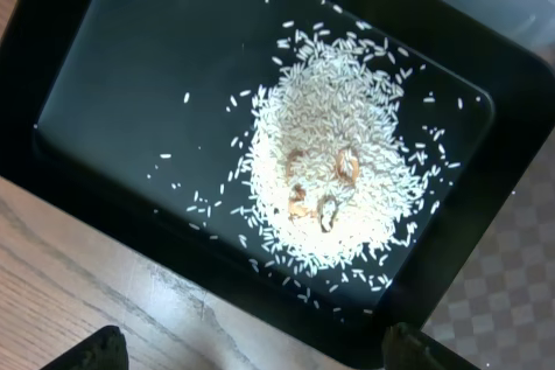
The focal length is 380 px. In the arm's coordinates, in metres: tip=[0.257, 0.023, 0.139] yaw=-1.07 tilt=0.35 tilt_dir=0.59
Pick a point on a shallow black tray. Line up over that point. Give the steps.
Shallow black tray: pixel (84, 174)
Going straight down, the gripper lands at: (258, 237)
Gap right in the picture: about -0.113 m
Gap up in the picture: about 0.039 m
Picture right, in the arm's axes = (cos(yaw), sin(yaw)) = (cos(-1.07), sin(-1.07)) = (0.480, -0.877)
Picture up, in the arm's axes = (-sin(yaw), cos(yaw)) = (0.877, 0.480)
Move = gap right * picture right + gap up * picture up = -0.113 * (0.480, -0.877) + 0.039 * (0.877, 0.480) = (-0.020, 0.118) m
Target = tip + move = (0.257, 0.023) + (-0.020, 0.118) = (0.237, 0.141) m
Length of the move = sqrt((-0.020)^2 + 0.118^2) = 0.120 m
Lined up before the move (within 0.02 m)? 0.120 >= 0.02, so no
